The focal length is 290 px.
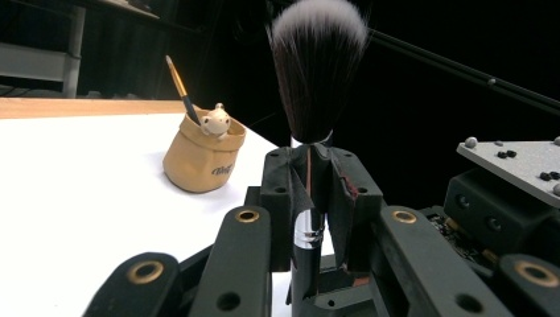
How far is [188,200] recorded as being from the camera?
31.8 centimetres

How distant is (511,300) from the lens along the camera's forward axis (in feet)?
0.175

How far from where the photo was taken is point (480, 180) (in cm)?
15.8

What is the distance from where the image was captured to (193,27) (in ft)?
4.160

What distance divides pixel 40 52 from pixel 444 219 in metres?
1.787

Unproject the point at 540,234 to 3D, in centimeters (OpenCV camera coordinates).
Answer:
(12.9, 3.7, 14.1)

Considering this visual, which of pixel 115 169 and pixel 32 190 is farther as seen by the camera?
pixel 115 169

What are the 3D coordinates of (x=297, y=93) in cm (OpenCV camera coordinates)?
(0.5, -1.9, 8.2)

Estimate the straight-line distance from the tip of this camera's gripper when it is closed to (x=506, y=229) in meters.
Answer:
0.113

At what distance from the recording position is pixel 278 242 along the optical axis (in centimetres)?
7.9

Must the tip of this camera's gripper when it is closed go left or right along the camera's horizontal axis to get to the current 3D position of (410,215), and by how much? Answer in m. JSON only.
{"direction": "right", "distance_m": 0.023}

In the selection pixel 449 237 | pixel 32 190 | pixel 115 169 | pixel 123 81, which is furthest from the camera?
pixel 123 81

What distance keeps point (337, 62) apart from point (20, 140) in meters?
0.356

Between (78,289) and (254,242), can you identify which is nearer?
(254,242)

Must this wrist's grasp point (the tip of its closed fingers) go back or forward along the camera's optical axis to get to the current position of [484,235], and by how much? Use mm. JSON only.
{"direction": "forward", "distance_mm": 43}

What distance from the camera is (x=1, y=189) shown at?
0.233 meters

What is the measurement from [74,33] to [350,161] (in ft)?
5.731

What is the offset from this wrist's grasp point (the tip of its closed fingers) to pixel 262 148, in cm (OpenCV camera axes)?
(-4.4, -2.7, 42.3)

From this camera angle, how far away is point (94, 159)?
31.4cm

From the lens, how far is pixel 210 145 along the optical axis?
0.307m

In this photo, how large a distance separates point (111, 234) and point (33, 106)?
0.279 m

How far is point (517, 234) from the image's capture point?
14.0cm

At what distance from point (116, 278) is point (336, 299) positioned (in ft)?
0.320

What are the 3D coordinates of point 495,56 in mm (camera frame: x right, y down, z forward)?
(546, -261, 720)

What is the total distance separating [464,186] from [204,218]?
236 mm

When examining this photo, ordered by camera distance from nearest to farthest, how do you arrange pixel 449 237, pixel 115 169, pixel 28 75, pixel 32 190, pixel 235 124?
1. pixel 449 237
2. pixel 32 190
3. pixel 115 169
4. pixel 235 124
5. pixel 28 75

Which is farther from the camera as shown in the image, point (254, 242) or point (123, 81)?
point (123, 81)
